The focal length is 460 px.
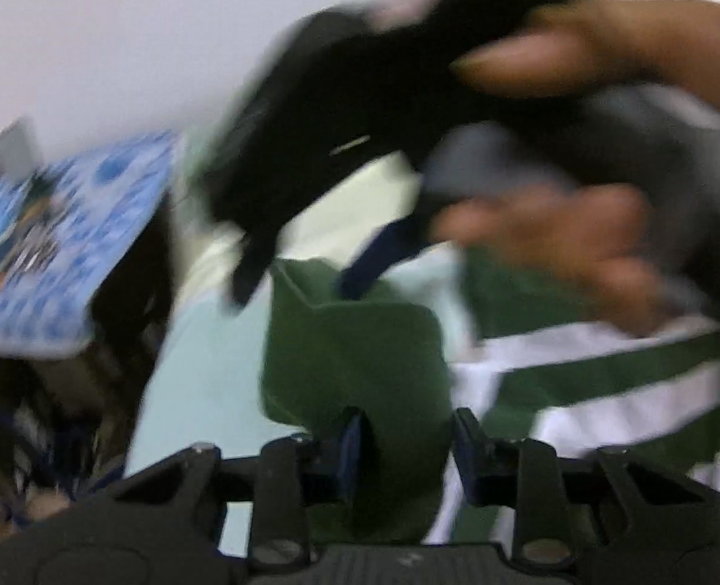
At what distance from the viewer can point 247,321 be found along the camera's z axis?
304 mm

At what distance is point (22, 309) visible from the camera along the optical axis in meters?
0.37

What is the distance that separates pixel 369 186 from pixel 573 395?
28.1 centimetres

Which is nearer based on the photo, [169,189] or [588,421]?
[588,421]

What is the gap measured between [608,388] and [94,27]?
90.5 cm

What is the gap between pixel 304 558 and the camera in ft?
0.20

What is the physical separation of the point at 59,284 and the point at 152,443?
25.9 cm

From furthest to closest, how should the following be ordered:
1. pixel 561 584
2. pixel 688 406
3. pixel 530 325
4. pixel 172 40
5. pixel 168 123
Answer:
1. pixel 168 123
2. pixel 172 40
3. pixel 530 325
4. pixel 688 406
5. pixel 561 584

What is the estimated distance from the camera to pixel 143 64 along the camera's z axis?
0.68m

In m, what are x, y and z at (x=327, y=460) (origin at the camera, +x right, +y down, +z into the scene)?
(-0.008, 0.038, 0.101)

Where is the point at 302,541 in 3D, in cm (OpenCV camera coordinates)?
(-1.0, 3.8, 6.3)

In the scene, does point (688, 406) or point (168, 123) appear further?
point (168, 123)

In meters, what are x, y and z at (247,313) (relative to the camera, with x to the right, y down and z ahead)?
(-0.078, 0.014, 0.310)

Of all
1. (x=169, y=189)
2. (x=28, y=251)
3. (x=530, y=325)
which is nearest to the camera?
(x=530, y=325)

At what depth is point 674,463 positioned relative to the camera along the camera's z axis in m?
0.17

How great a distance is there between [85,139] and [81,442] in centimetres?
74.2

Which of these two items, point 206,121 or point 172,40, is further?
point 206,121

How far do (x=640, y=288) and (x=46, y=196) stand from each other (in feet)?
2.42

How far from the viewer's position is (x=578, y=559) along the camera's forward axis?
5.3 cm

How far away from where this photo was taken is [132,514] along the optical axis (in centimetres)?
6.5

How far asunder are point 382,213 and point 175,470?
32.5cm

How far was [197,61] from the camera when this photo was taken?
0.69m

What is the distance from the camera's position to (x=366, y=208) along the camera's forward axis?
15.74 inches
